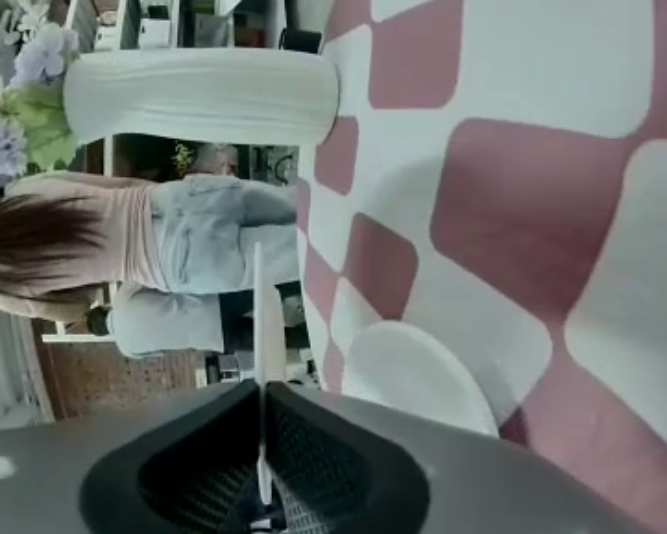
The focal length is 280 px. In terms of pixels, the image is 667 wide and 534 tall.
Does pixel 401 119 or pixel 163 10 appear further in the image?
pixel 163 10

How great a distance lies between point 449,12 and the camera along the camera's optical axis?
0.369 ft

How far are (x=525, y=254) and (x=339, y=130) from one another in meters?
0.18

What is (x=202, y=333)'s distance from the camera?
1.25m

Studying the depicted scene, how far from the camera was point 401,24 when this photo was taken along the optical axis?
5.63 inches

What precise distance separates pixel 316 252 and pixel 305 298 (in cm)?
7.2

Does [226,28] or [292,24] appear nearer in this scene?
[226,28]

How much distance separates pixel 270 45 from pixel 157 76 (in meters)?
2.51

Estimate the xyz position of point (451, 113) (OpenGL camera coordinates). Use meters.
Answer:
(0.063, 0.076, -0.131)

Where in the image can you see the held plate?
(259, 311)

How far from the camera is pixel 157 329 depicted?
116.5cm

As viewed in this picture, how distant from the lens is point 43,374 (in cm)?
165.1

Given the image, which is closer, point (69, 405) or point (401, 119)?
point (401, 119)

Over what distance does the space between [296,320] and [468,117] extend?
1489mm

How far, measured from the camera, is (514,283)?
11.7cm

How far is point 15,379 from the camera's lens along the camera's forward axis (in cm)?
151.1

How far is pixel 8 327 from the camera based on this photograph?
1.46 metres

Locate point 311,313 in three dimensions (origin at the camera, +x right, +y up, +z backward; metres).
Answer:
(-0.025, -0.055, -0.334)
